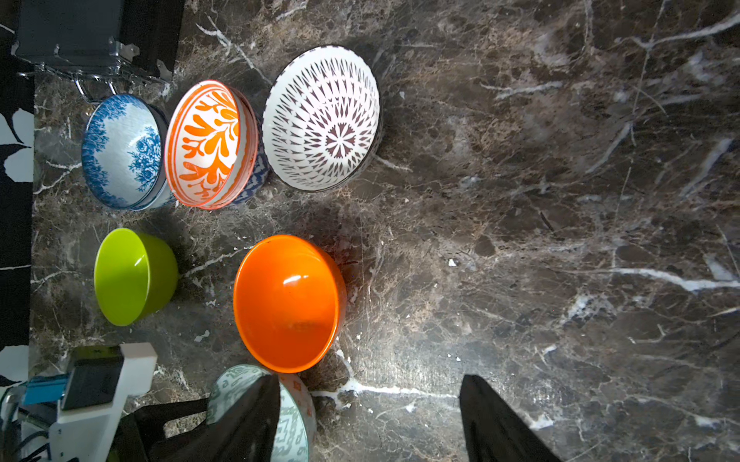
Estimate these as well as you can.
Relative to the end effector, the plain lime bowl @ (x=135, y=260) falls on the left.
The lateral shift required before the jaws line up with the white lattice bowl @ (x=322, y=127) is 47 mm to the left.
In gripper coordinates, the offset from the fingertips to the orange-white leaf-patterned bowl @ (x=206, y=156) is 184 mm to the left, 33 mm up and 239 mm forward.
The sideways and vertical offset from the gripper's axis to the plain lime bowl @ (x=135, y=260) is 327 mm to the left and 102 mm down.
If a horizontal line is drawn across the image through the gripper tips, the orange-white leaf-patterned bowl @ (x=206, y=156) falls above it.
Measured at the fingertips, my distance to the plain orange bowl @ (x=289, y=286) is 194 mm.
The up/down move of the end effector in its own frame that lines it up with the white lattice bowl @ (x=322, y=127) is 63 mm up.
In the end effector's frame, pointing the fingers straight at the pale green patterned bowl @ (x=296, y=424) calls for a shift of 64 mm to the left and 157 mm down.
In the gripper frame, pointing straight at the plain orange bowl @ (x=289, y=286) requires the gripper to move down.
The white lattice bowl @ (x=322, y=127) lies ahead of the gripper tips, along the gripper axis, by 221 mm.
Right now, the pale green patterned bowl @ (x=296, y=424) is 186 mm from the gripper tips.
